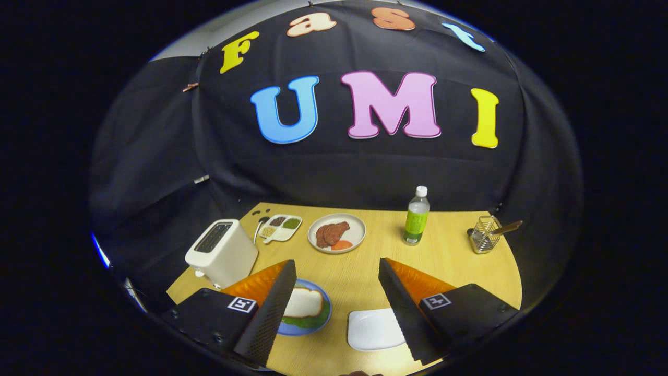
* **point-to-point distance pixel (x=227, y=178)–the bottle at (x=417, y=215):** 1027 mm
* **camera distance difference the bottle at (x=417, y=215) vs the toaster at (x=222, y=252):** 96 mm
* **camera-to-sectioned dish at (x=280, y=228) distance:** 633 mm
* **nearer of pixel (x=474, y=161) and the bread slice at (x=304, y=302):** the bread slice at (x=304, y=302)
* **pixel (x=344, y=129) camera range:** 599 mm
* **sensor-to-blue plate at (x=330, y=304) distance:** 322 mm
